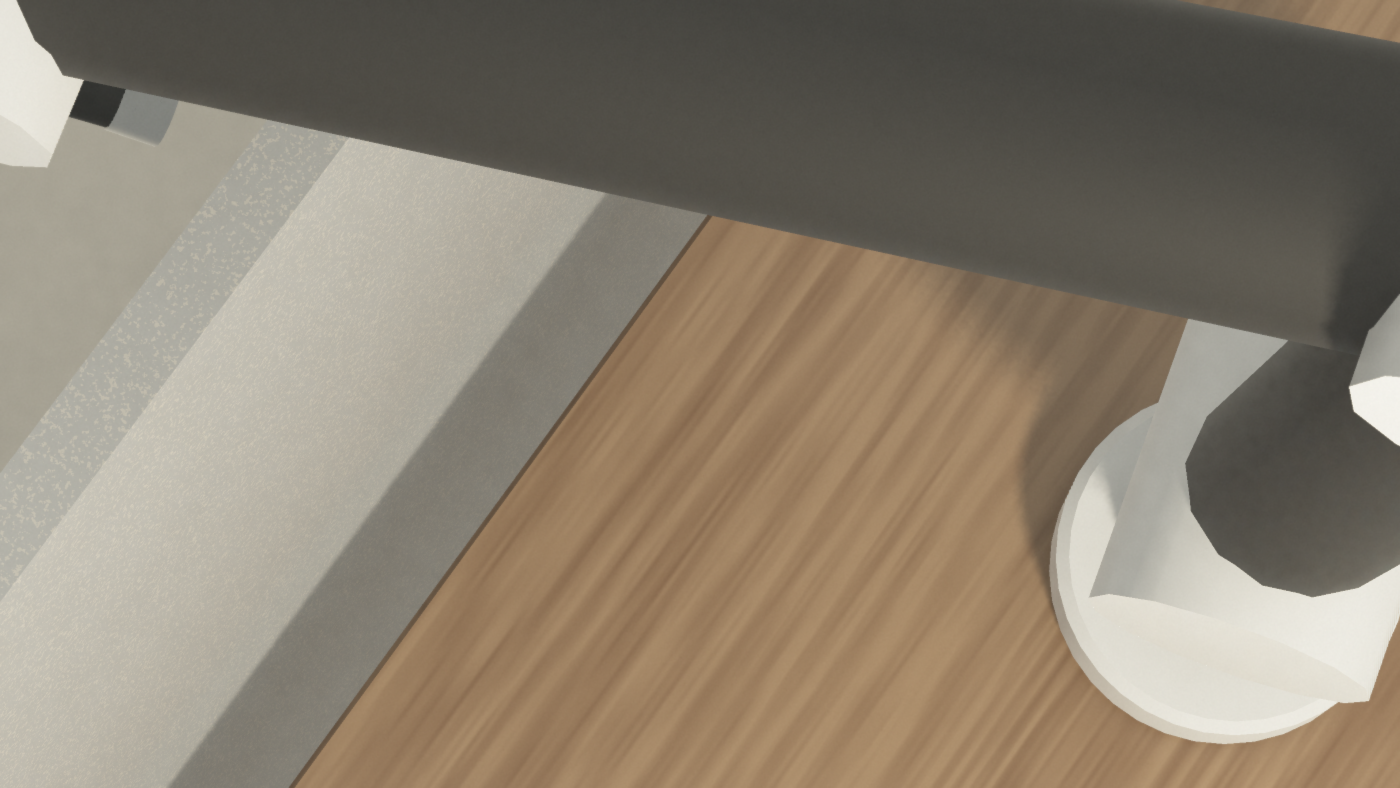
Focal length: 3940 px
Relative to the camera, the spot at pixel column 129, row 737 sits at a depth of 4.1 feet.
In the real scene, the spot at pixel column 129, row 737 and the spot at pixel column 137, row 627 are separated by 0.3 feet, point to point.
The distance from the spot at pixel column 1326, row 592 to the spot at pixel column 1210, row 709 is 0.5 feet.
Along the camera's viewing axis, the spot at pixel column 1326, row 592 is 3.7 feet out.
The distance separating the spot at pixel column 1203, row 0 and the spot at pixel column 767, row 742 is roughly 1.0 feet.
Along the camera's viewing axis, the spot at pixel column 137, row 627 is 3.8 feet out.
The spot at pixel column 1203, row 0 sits 4.5 feet from the camera.
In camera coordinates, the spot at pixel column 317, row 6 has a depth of 2.9 feet.
